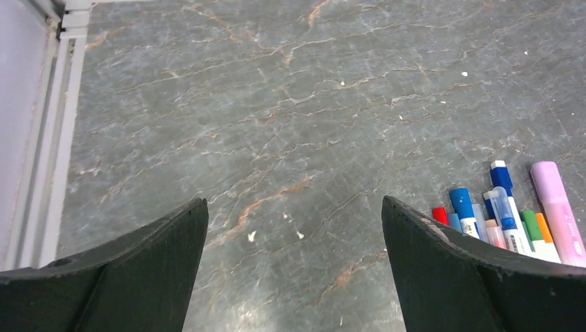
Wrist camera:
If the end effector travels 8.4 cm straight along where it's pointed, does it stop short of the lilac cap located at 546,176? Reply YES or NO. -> YES
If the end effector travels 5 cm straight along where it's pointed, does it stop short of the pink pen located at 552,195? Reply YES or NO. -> YES
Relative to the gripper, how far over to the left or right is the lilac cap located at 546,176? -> Right by 264 mm
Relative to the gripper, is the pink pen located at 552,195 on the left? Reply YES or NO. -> NO
